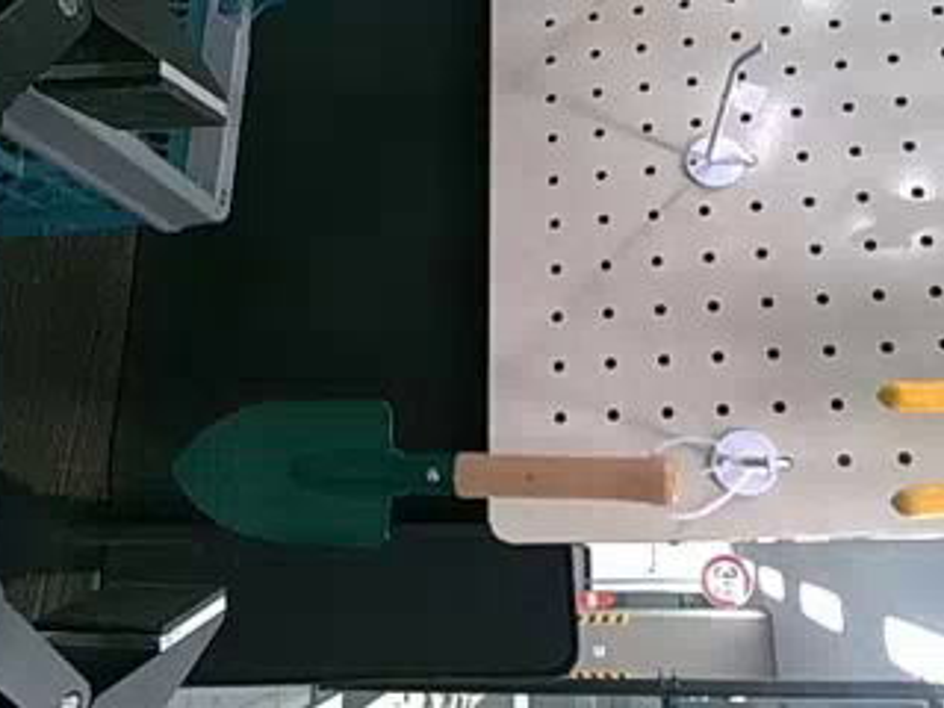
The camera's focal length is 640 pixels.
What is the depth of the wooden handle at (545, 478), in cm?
25.5
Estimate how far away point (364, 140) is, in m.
0.435
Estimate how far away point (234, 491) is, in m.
0.271
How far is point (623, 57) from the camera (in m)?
0.399
